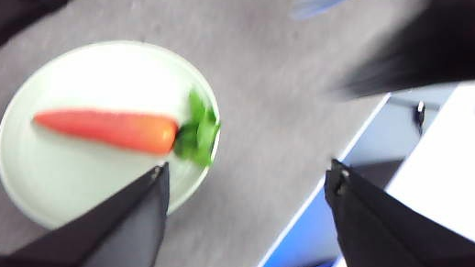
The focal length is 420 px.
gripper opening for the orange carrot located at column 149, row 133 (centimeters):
3.0
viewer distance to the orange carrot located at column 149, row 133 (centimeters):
38.2
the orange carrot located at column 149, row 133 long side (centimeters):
12.9
